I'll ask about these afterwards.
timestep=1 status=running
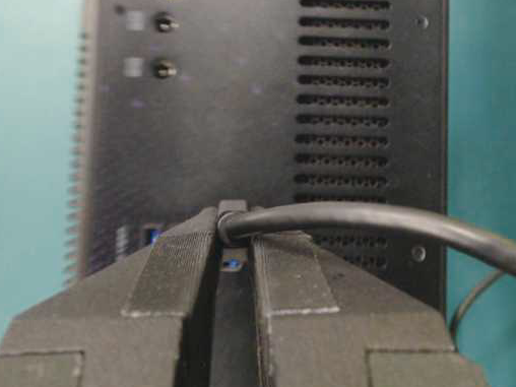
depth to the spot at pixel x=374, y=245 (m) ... 0.202
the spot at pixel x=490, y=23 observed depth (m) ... 0.373
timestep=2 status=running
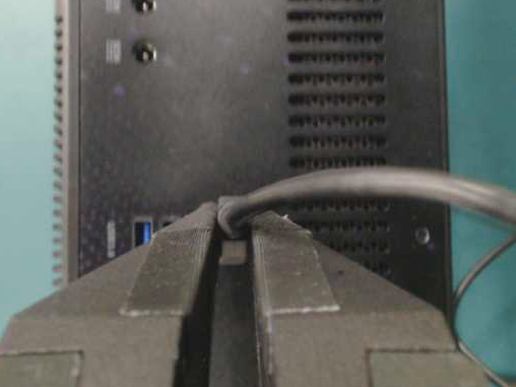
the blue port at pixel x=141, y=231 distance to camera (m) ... 0.189
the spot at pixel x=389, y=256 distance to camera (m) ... 0.193
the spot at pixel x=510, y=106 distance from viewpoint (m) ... 0.359
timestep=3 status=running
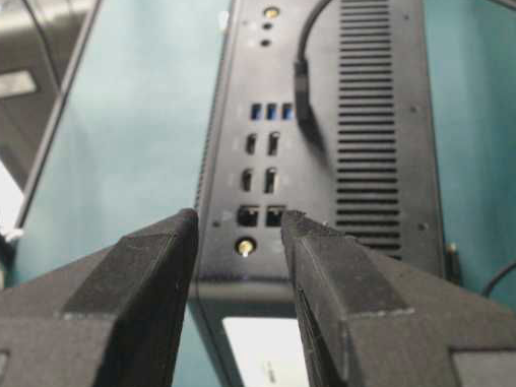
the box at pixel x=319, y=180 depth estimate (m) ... 0.321
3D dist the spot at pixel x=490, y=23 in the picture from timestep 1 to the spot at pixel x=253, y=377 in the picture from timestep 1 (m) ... 0.267
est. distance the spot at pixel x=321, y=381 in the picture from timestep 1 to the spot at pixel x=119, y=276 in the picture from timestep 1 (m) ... 0.043
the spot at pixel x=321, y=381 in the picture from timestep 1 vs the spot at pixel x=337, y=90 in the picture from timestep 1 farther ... spot at pixel x=337, y=90 in the picture from timestep 1
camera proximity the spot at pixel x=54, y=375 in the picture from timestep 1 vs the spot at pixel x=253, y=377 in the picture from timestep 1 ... spot at pixel x=54, y=375 in the picture from timestep 1
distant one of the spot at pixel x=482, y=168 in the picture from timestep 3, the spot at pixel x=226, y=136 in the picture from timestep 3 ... spot at pixel x=482, y=168 in the picture from timestep 3
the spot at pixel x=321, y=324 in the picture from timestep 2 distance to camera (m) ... 0.085
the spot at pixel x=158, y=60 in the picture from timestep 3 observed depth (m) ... 0.665
